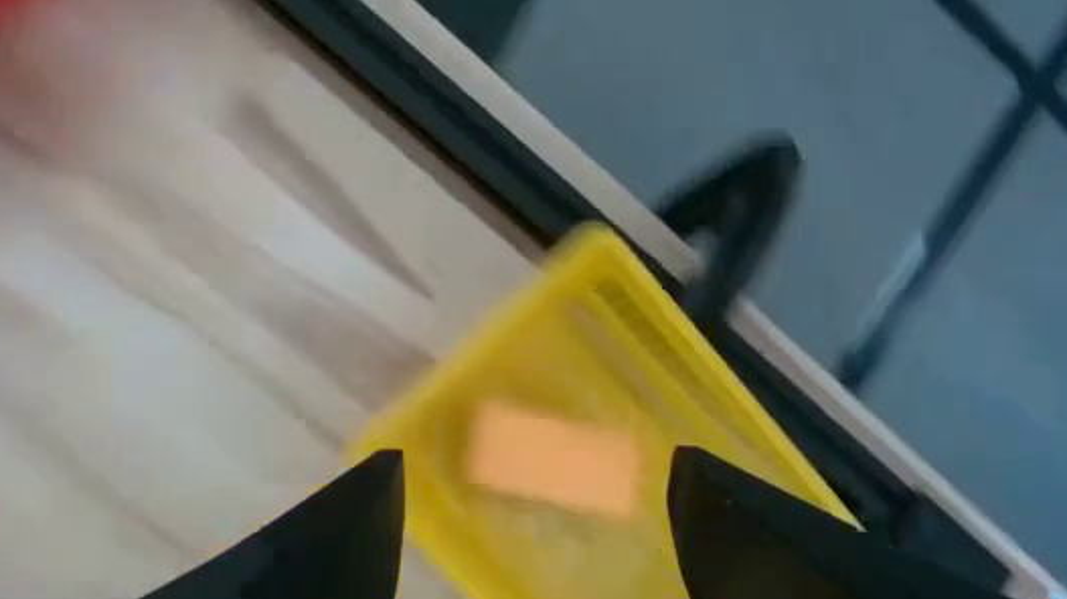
The length of the orange block is about 6.4cm.
To fit around the orange block, the fingers should spread 2.9cm.
